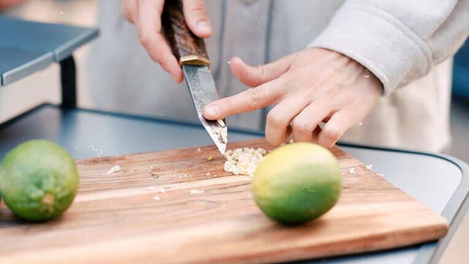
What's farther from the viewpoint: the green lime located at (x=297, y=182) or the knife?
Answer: The knife
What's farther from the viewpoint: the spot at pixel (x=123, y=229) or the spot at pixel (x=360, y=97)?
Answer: The spot at pixel (x=360, y=97)
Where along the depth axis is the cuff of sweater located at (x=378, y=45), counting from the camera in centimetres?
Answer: Roughly 88.7 cm
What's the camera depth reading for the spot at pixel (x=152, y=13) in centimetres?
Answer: Roughly 92.6 cm
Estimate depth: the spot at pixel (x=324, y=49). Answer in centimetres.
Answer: Roughly 91.0 cm
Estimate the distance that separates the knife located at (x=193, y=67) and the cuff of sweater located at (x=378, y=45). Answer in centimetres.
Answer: Roughly 17.7 cm
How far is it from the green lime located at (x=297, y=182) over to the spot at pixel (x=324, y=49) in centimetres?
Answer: Roughly 22.0 cm
